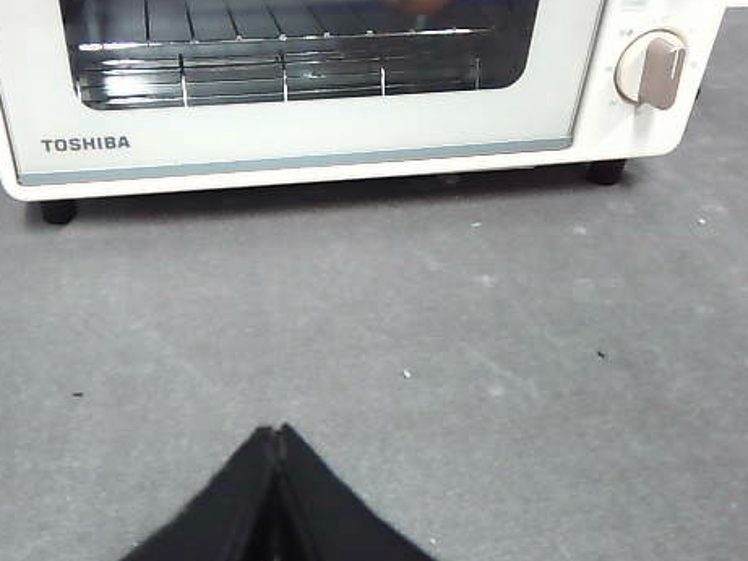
**Question:** What do the fingertips have to move, sideways, up/down and forward/back, to reach the oven at <158, 49>? Answer in a sentence.
**Answer:** To touch the oven at <158, 49>, the robot must shift its gripper 5.4 centimetres to the left, 6.1 centimetres up and 25.3 centimetres forward.

